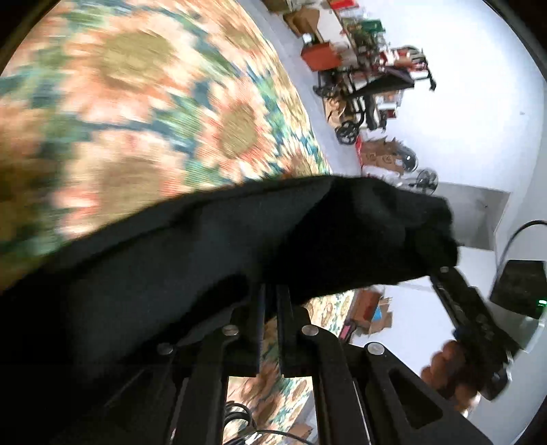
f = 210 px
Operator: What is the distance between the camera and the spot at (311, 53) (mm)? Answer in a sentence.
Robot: Along the camera's viewing axis, the spot at (311, 53) is 1251 millimeters out.
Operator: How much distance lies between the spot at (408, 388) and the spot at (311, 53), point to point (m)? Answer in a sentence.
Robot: The distance separating the spot at (408, 388) and the spot at (311, 53) is roughly 1.959 meters.
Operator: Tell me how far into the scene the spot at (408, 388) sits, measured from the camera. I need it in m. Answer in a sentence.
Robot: In this image, the depth of the spot at (408, 388) is roughly 0.045 meters.
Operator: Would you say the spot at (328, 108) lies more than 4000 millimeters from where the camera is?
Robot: no
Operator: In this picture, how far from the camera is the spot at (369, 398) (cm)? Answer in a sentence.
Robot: In camera coordinates, the spot at (369, 398) has a depth of 4.9 centimeters.
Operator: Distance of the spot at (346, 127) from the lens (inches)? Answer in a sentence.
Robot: The depth of the spot at (346, 127) is 71.5 inches.
